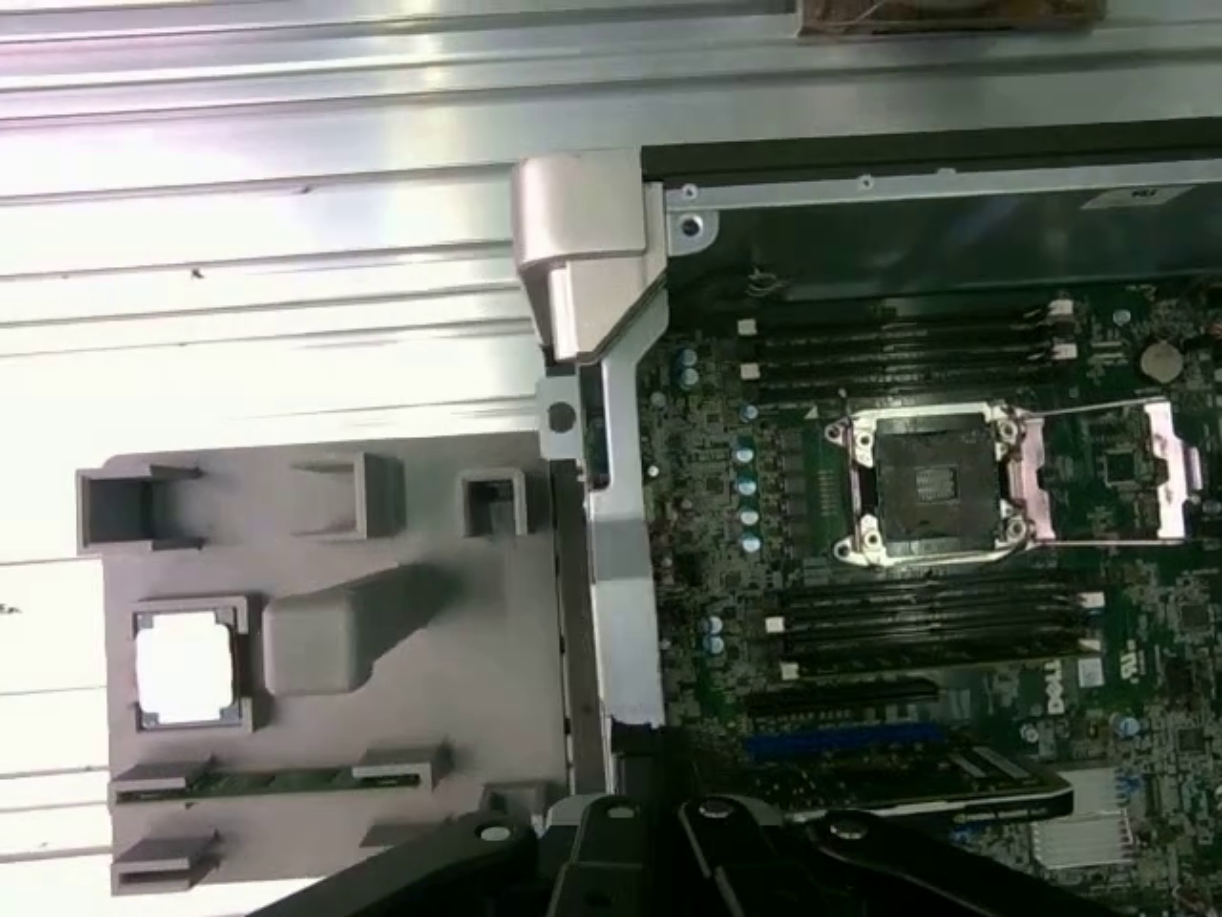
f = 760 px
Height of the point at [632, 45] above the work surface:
0.000 metres.
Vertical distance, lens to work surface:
0.376 metres.
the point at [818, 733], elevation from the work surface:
0.021 metres.
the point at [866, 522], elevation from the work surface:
0.021 metres.
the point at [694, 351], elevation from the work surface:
0.018 metres.
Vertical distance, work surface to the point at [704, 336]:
0.019 metres.
